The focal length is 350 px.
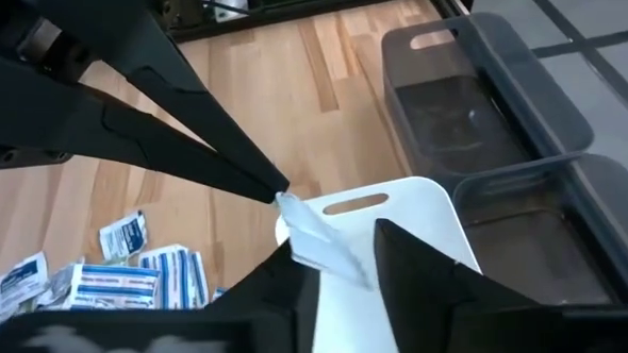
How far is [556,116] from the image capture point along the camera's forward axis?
12.23 inches

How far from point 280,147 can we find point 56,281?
26.7 centimetres

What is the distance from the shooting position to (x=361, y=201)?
0.962ft

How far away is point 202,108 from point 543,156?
354 mm

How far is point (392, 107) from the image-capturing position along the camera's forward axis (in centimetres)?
40.8

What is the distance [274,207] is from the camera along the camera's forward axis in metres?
0.374

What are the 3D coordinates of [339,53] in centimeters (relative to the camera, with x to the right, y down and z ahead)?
(3.6, -17.5, 49.3)

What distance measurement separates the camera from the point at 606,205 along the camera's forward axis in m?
0.284

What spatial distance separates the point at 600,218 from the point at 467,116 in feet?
0.566

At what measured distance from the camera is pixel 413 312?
0.074m

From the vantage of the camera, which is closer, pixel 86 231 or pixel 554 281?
pixel 554 281

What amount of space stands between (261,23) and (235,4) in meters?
0.049

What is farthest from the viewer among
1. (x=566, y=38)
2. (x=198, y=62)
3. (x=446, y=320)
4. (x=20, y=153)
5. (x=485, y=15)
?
(x=566, y=38)

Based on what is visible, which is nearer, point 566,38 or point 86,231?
point 86,231

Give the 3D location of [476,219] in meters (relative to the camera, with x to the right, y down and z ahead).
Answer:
(0.159, 0.042, 0.334)

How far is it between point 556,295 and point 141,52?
358 mm

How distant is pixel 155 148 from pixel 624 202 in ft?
1.108

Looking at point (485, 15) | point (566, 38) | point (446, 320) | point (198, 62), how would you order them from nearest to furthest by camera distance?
point (446, 320), point (485, 15), point (198, 62), point (566, 38)

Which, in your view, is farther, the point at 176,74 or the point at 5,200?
the point at 5,200

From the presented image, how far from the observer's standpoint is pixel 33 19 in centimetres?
8.9

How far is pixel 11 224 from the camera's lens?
1.312 ft

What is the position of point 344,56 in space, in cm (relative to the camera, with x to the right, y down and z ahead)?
(4.3, -16.9, 48.8)

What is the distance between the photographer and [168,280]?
0.334m
